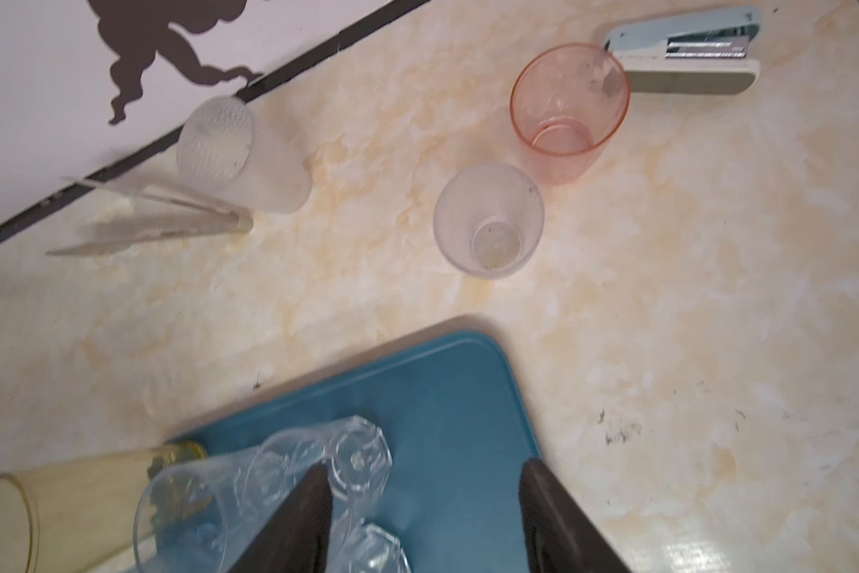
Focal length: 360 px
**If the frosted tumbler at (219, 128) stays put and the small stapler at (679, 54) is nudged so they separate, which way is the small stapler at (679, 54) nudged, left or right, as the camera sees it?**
right

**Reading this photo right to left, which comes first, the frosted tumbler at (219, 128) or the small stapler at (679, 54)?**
the small stapler

